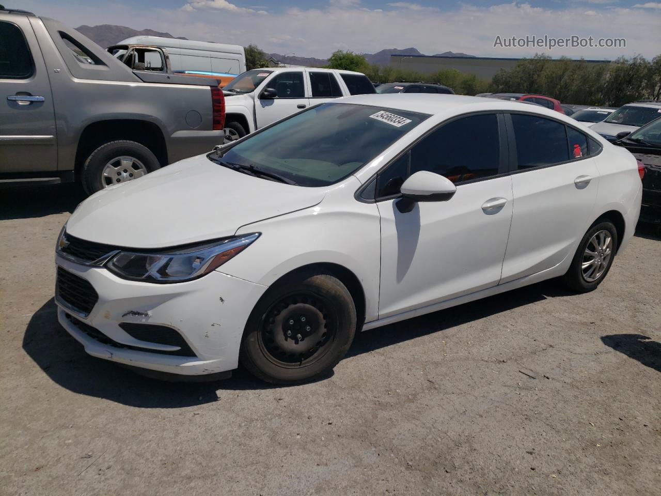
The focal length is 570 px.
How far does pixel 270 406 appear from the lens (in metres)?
3.12

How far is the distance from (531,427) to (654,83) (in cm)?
4497

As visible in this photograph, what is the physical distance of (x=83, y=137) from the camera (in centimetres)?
636

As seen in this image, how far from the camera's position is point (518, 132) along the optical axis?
14.1 ft

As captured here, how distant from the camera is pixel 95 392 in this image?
313 cm

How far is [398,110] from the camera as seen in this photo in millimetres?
4023

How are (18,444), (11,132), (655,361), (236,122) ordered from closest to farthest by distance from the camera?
(18,444) → (655,361) → (11,132) → (236,122)

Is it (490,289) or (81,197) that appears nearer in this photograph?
(490,289)

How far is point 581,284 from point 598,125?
9.92 metres

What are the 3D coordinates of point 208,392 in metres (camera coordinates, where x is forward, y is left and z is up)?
(3.22, 0.69, -0.82)

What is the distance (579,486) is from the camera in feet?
8.87

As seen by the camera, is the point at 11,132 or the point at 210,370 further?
the point at 11,132

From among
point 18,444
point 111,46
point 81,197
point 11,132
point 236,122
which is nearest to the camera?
point 18,444

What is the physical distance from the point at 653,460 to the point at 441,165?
81.6 inches

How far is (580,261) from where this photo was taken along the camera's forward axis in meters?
4.84

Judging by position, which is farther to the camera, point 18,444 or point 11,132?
point 11,132

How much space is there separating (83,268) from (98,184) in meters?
3.60

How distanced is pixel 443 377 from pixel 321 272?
3.49ft

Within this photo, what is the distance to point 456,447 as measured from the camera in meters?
2.93

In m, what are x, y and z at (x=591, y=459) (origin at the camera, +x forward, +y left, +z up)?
(2.90, -1.33, -1.07)

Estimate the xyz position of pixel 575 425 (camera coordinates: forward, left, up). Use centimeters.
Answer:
(317, -136, -99)

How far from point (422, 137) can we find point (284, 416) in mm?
1936

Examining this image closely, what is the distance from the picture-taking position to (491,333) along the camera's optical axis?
14.0 ft
